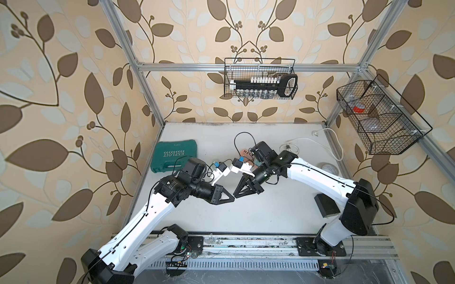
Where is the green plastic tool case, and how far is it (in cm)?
(166, 157), 99.5 cm
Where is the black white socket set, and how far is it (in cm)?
(284, 85), 85.5 cm
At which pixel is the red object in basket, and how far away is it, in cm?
(357, 109), 81.7 cm
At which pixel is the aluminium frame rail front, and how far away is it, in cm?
(214, 252), 73.7 cm
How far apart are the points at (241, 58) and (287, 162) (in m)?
0.63
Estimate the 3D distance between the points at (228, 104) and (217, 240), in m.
0.77
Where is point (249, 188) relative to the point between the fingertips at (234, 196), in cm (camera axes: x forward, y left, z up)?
-1.3, -5.4, 3.3
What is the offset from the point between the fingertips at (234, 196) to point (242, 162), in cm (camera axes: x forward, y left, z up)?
-2.4, -2.8, 13.1
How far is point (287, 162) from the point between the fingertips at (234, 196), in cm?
23.8
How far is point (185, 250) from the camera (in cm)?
73.6
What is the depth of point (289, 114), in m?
1.20
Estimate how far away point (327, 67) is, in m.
0.93
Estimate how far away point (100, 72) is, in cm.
71.7
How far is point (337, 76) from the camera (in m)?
0.99
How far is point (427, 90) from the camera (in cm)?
63.2
